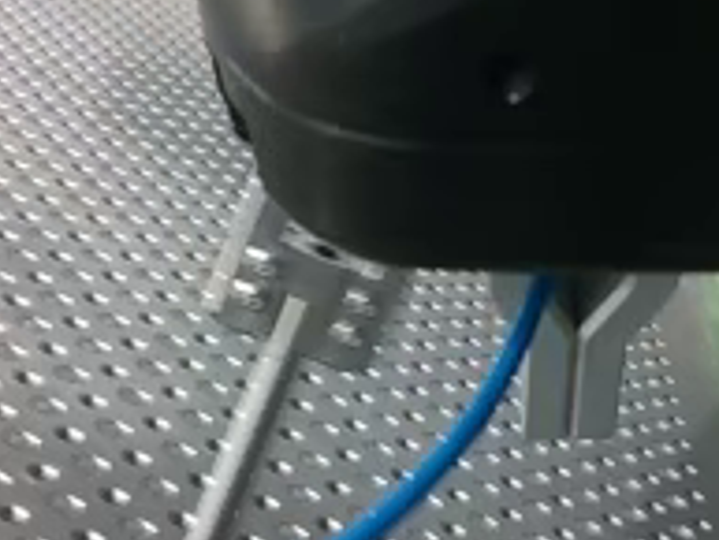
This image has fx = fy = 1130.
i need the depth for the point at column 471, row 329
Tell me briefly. Estimated at 50.0 cm.
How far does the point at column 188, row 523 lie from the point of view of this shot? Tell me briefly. Close to 32.5 cm.
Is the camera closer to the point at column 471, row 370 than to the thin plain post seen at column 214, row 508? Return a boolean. False
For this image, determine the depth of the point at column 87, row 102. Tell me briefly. Its depth is about 57.3 cm.
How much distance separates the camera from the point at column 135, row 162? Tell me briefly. Roughly 53.0 cm from the viewpoint.
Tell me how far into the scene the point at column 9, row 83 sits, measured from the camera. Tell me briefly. Approximately 55.7 cm.
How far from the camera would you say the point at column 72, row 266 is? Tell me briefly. I'd estimate 42.7 cm.
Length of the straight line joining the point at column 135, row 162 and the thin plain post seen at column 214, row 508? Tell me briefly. Roughly 32.2 cm in a straight line.
